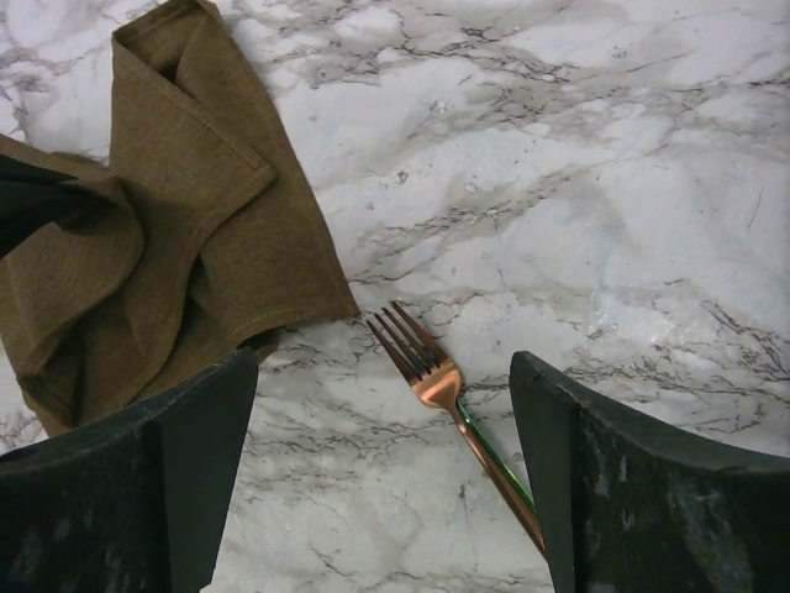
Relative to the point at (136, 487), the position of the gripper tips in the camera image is higher.
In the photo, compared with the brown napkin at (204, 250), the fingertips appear lower.
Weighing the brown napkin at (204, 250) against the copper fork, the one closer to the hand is the copper fork.
